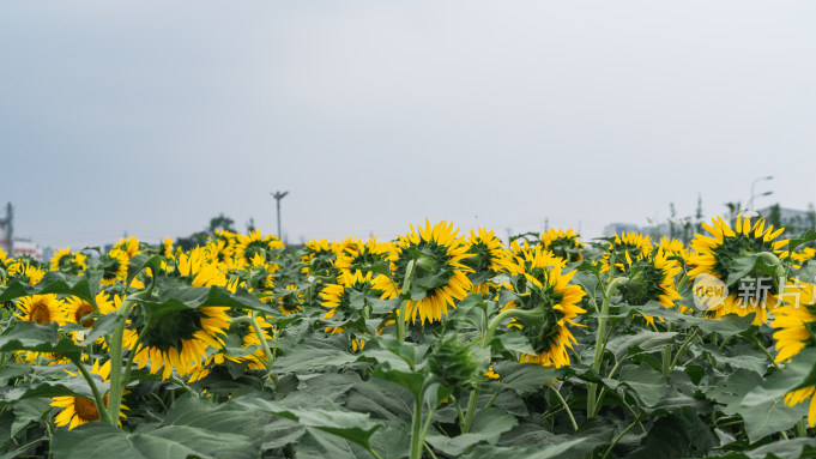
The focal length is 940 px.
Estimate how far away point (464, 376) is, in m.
1.120
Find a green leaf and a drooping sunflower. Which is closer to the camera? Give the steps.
Green leaf: pixel (167, 440), depth ≈ 121.2 cm
Drooping sunflower: pixel (183, 326), depth ≈ 152.0 cm
Compare the depths: 121.2 < 152.0
Closer: green leaf
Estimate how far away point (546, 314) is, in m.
1.681
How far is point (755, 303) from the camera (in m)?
1.777
